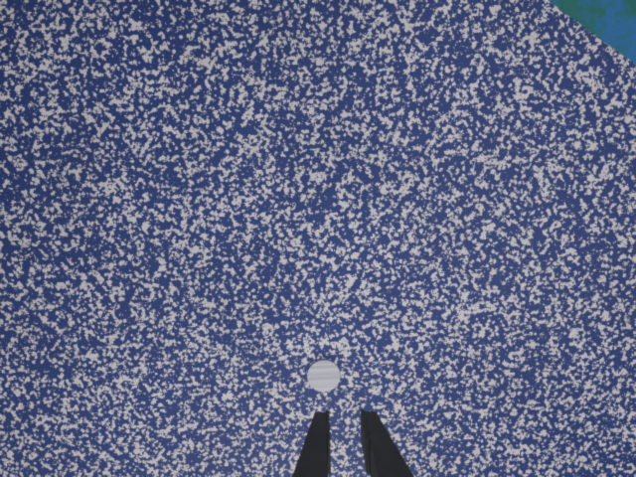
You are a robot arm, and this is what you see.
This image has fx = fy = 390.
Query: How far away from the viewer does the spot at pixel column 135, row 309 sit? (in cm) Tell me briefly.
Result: About 22.9 centimeters from the camera.
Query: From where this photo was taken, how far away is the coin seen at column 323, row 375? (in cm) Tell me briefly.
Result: Somewhere near 23.2 centimeters.
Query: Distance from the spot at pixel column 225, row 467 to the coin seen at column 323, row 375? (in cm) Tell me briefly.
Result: It's about 8.5 centimeters.
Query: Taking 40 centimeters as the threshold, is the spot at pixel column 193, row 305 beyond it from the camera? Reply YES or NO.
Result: NO
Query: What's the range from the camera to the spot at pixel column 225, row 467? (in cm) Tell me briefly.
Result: 24.2 centimeters, roughly.
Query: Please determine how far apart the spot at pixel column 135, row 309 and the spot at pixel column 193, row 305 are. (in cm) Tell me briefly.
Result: Looks like 3.4 centimeters.
